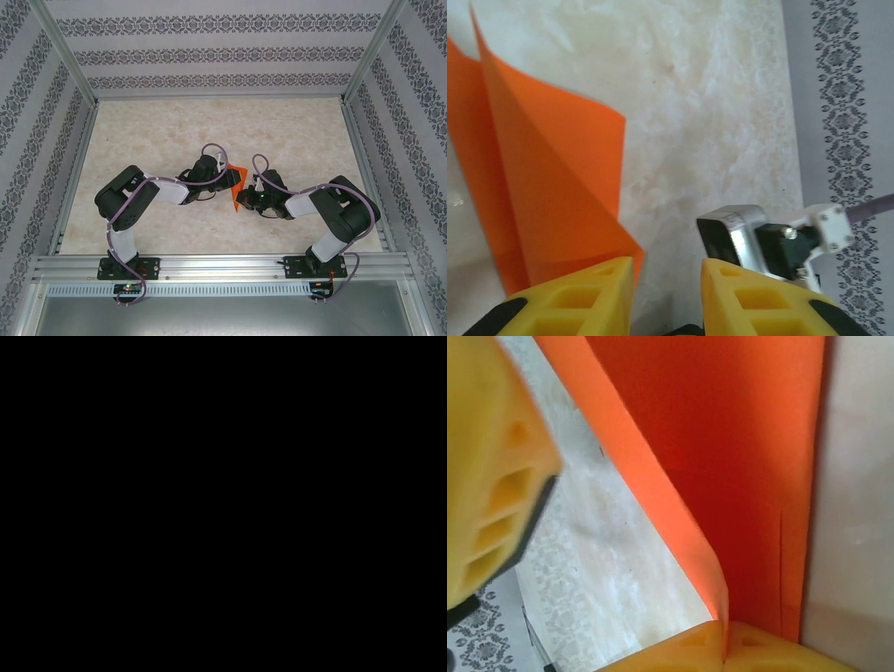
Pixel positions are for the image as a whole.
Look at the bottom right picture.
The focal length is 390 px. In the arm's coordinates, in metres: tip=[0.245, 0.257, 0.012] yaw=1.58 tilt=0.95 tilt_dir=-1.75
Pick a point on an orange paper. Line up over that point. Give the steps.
Orange paper: pixel (733, 403)
Spot straight below the gripper: (742, 633)
Offset right in the image ≈ 0.004 m
Offset up in the image ≈ 0.057 m
Image right, in the arm's axes = (cos(yaw), sin(yaw)) = (cos(1.58), sin(1.58)) = (-0.009, 1.000)
Image up, in the arm's axes = (-sin(yaw), cos(yaw)) = (-1.000, -0.009)
Move = offset right × image right + offset up × image up = 0.004 × (-0.009, 1.000) + 0.057 × (-1.000, -0.009) = (-0.057, 0.003) m
Goal = tip + move = (0.245, 0.257) + (-0.057, 0.003) = (0.188, 0.260) m
Length of the move = √((-0.057)² + 0.003²) = 0.057 m
Lined up before the move (within 0.02 m)? 0.057 ≥ 0.02, so no
